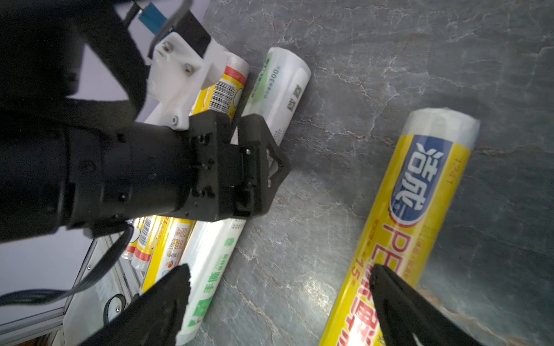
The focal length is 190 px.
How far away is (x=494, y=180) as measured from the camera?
5.05 inches

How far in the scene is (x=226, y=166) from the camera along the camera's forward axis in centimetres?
11.9

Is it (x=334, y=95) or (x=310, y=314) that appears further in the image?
(x=334, y=95)

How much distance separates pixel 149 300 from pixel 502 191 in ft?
0.67

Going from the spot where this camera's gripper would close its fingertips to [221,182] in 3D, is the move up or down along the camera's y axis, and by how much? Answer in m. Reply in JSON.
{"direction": "up", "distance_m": 0.044}

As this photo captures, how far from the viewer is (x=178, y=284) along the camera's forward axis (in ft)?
0.29

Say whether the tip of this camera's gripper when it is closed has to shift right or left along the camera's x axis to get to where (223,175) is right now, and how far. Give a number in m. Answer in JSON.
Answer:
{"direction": "left", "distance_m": 0.033}

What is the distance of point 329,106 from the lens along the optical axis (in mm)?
196

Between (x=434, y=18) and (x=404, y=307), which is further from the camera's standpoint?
(x=434, y=18)

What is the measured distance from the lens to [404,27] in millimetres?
173

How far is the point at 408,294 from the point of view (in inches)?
2.79

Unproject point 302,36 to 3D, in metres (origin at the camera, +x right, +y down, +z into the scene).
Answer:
(0.030, -0.145, 0.228)

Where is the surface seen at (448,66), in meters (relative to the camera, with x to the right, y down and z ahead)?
(0.135, -0.075, 0.152)

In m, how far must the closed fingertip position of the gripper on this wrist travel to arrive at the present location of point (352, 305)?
0.07

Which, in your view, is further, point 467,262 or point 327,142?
point 327,142

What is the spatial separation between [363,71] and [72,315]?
0.68m

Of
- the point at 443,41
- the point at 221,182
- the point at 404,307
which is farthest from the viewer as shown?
the point at 443,41

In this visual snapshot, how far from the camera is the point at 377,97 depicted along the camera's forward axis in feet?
0.57

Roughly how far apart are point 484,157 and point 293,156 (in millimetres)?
145

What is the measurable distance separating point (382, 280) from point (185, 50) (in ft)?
0.55

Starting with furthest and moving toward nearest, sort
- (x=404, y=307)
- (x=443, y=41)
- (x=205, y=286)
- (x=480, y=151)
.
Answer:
(x=205, y=286), (x=443, y=41), (x=480, y=151), (x=404, y=307)

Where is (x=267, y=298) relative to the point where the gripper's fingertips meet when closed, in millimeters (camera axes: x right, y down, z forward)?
(-10, 71, 100)

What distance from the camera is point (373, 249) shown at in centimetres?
12.6

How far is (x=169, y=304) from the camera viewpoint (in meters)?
0.08

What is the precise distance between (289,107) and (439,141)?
0.12 metres

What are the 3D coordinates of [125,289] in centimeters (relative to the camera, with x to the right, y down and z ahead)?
(-25.8, 19.1, 33.0)

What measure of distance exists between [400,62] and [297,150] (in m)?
0.12
